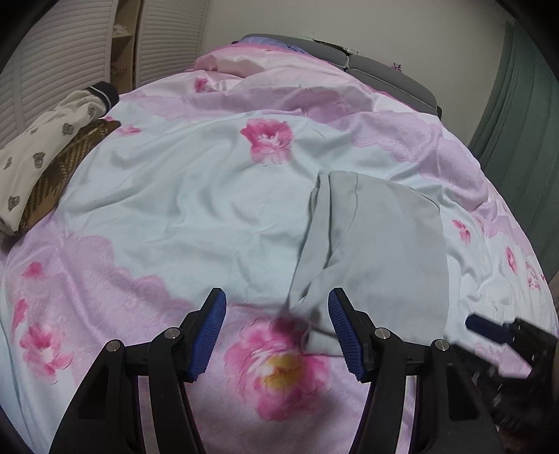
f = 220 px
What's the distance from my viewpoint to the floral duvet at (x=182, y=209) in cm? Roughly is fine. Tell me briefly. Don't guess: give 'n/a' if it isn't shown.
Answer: The camera sees the floral duvet at (x=182, y=209) at a depth of 18 centimeters.
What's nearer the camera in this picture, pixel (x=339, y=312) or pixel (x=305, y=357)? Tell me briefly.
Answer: The nearer to the camera, of pixel (x=339, y=312) and pixel (x=305, y=357), is pixel (x=339, y=312).
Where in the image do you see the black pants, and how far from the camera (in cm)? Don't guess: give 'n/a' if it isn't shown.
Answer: n/a
